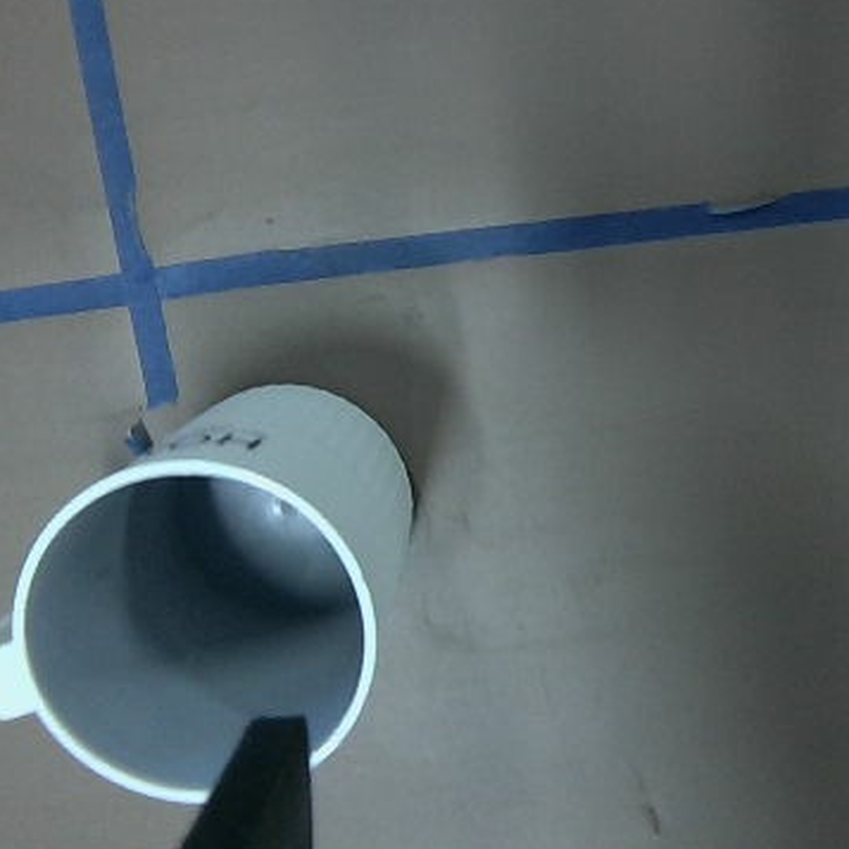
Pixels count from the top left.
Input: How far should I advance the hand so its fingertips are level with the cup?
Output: Around 5.2 inches to go.
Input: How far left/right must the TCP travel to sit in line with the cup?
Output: Best guess: 4.2 inches to the left.
